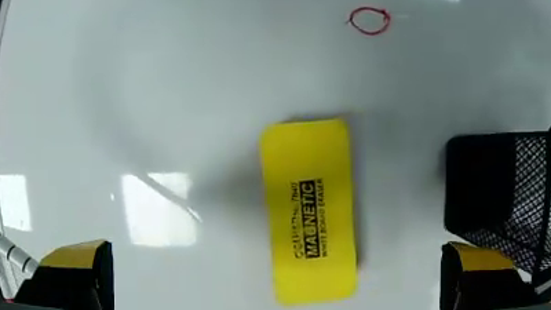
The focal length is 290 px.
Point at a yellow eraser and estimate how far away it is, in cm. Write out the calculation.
Pixel: (305, 156)
Edge pixels: (269, 215), (352, 208)
Size in the image = √((352 - 269)² + (215 - 208)²) = 83 px
Real size ≈ 4.6 cm
Distance = focal length · real size / size in the image = 290 · 4.6 / 83 = 16.1 cm
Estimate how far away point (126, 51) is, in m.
0.185
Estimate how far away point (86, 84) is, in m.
0.183
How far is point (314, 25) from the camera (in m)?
0.187
